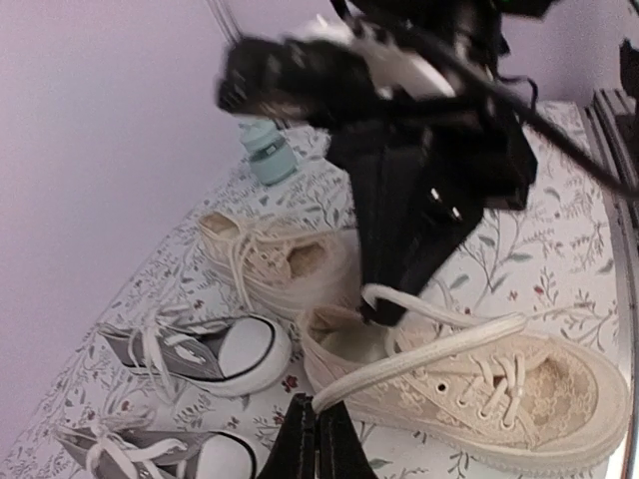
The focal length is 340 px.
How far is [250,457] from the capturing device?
0.696 ft

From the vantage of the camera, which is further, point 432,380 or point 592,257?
point 592,257

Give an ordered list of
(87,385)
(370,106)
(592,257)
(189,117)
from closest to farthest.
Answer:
(370,106) → (592,257) → (87,385) → (189,117)

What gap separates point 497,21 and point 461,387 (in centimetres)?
22.5

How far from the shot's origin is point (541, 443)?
0.140 metres

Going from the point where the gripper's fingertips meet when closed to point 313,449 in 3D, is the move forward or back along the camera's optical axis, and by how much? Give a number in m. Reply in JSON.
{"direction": "back", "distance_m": 0.025}

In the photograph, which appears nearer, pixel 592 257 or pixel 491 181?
pixel 491 181

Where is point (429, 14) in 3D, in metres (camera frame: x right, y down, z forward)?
(0.061, -0.119, 0.151)

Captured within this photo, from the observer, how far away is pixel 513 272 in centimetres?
28.3

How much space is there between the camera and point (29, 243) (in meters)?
0.418

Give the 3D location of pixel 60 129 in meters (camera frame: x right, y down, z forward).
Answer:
(-0.434, -0.179, 0.446)

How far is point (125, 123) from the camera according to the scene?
0.547 metres

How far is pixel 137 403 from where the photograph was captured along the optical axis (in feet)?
1.118

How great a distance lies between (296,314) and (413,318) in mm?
142

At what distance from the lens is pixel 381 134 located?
15.2cm

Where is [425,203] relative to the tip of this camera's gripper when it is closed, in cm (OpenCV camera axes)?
(4.6, -6.5, 4.4)

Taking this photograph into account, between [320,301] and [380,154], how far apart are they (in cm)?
19.1

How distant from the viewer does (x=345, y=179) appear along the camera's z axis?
1.714 ft

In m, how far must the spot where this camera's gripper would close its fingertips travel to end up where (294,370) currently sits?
0.227

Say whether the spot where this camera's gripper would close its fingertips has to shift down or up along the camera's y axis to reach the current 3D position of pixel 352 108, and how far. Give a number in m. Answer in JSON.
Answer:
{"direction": "up", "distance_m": 0.097}

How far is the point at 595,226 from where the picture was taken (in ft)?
0.889

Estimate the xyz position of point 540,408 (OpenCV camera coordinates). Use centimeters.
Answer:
(14.2, 11.0, 16.4)

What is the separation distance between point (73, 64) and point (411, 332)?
25.73 inches

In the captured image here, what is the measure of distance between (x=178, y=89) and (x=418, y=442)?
0.718 metres

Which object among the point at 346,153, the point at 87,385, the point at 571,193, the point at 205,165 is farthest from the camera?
the point at 205,165

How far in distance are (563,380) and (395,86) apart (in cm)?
20.1

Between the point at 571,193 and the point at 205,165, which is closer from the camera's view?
the point at 571,193
